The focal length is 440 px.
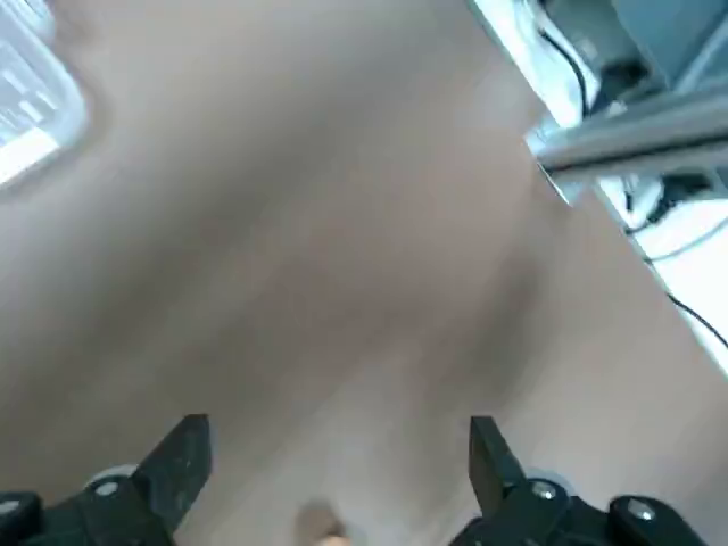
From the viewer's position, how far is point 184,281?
323 millimetres

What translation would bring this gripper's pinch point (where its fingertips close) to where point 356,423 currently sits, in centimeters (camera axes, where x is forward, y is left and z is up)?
(21.6, 0.0, -7.1)

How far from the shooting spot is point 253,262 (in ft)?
1.105

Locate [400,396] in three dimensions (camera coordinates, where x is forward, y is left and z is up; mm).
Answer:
(383, -30, -102)

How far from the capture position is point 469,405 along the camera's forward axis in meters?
0.405

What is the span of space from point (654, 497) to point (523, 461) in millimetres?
189

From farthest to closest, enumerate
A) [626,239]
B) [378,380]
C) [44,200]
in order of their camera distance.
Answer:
[626,239] → [378,380] → [44,200]

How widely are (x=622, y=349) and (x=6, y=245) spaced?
53.8 cm

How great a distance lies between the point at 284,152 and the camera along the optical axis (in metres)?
0.337

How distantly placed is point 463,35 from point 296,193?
19.9cm

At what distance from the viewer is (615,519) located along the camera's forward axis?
90mm

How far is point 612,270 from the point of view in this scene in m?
0.441

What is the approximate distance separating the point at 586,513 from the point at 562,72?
1.352 feet

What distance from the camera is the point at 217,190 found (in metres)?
0.325

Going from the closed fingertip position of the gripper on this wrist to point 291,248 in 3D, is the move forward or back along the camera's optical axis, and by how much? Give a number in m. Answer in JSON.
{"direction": "forward", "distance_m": 0.189}

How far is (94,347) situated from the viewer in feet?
1.011

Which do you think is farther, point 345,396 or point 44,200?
point 345,396

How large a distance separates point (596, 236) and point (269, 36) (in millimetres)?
346

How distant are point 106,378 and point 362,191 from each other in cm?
23.5

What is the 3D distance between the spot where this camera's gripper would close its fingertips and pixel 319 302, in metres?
0.203

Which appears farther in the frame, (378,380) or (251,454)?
(378,380)

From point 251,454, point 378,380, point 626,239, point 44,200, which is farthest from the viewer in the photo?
point 626,239

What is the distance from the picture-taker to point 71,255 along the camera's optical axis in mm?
300

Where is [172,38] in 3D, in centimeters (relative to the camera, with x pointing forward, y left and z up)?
(30.8, 13.6, 17.0)

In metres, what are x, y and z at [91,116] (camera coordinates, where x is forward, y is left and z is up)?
(0.295, 0.185, 0.110)

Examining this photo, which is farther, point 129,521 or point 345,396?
point 345,396

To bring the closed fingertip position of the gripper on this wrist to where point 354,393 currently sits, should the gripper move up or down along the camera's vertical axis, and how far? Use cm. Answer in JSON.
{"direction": "down", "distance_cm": 4.5}
